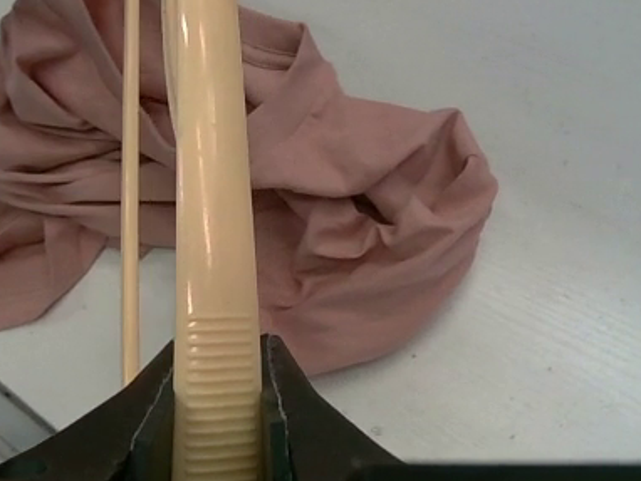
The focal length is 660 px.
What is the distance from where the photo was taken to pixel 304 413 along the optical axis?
9.4cm

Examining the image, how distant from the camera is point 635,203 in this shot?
1.341 feet

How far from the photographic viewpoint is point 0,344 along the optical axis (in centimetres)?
41.2

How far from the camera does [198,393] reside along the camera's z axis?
10.1 cm

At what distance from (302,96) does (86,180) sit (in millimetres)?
151

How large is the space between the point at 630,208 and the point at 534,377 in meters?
0.122

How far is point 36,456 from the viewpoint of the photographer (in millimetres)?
74

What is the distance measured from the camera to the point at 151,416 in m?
0.090

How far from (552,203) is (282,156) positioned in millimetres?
176

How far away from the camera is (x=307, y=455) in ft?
0.254

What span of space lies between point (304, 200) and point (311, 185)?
0.021 metres

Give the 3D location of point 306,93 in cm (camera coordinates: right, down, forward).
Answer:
(-0.8, -7.8, 35.2)

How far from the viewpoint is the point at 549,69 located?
0.461m

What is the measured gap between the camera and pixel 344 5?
51.2 cm

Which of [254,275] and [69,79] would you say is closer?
[254,275]

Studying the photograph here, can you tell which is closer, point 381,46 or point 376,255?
point 376,255

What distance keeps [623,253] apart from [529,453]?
131 millimetres

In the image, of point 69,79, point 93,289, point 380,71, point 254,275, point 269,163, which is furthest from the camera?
point 380,71

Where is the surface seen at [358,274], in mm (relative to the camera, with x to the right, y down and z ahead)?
(20, 18, 357)

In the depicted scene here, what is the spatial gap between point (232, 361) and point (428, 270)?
25.2cm

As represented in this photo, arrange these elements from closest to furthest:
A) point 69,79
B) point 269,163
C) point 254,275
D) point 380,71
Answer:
point 254,275, point 269,163, point 69,79, point 380,71

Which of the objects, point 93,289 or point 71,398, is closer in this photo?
point 71,398

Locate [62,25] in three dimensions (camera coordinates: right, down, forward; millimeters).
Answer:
(-143, -119, 357)
